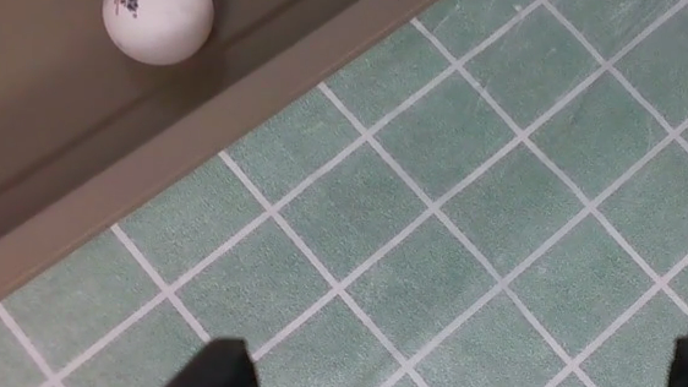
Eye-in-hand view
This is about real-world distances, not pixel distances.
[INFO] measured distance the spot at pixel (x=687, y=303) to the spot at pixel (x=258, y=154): 17.2 cm
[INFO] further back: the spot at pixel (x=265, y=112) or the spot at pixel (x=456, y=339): The spot at pixel (x=456, y=339)
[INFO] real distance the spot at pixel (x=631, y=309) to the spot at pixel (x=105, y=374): 19.1 cm
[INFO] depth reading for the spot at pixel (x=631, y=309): 40.7 cm
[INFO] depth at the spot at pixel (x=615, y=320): 40.6 cm
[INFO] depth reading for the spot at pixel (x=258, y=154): 42.6 cm
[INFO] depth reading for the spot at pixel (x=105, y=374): 39.9 cm
